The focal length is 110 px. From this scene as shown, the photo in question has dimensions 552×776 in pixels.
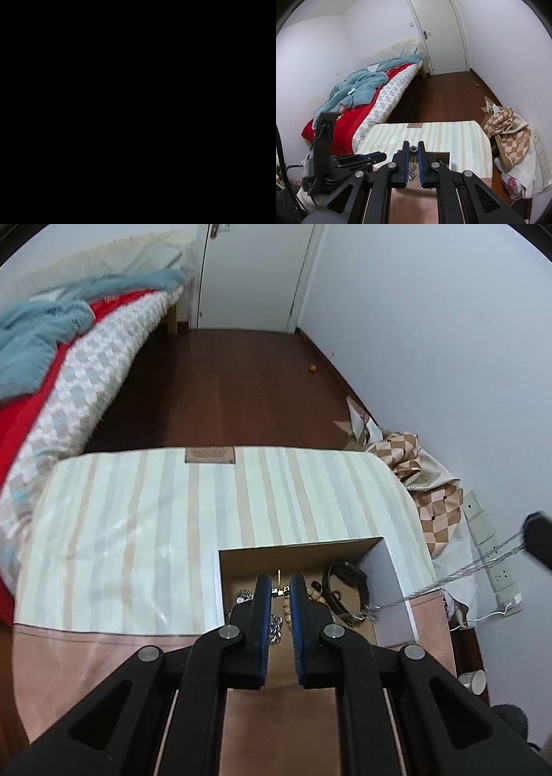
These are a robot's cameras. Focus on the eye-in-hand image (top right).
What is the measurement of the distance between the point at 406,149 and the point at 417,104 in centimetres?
142.5

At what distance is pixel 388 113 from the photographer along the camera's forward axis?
2.493 ft

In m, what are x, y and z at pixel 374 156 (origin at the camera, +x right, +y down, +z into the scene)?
(-0.078, 0.079, 0.192)

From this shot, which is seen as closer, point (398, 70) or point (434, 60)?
point (398, 70)

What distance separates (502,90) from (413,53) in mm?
1738

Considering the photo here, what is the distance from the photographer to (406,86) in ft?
3.686

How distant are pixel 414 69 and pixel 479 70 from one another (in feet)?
3.771

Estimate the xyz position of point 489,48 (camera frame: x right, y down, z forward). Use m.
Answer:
(0.920, -0.831, 0.836)

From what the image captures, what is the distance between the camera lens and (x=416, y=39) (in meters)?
1.740

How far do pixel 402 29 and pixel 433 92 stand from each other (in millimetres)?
1535

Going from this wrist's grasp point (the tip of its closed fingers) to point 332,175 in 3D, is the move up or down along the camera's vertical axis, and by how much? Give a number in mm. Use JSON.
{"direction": "down", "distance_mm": 39}

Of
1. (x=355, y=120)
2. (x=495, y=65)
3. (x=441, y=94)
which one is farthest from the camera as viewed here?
(x=441, y=94)

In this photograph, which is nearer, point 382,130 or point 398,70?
point 382,130

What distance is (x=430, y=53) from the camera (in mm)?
1934

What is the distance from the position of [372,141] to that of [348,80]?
104.1 cm

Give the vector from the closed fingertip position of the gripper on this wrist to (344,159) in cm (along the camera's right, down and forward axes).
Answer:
(-13.7, 4.7, 3.8)

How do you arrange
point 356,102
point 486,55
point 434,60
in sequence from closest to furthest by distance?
1. point 356,102
2. point 486,55
3. point 434,60

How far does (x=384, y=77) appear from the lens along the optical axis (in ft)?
3.359

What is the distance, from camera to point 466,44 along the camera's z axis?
5.272 feet

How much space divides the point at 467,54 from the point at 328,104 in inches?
99.71

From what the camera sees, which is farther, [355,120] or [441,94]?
[441,94]

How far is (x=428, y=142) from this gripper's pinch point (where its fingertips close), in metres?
0.302

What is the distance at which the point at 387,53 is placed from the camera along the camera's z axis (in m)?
2.009

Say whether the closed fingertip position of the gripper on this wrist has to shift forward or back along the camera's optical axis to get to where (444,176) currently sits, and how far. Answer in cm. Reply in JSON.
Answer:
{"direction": "back", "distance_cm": 6.7}

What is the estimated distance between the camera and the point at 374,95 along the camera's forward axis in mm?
844

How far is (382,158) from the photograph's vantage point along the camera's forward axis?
0.679 feet

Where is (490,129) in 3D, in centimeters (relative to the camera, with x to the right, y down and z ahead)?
(50.3, 7.8, 55.3)
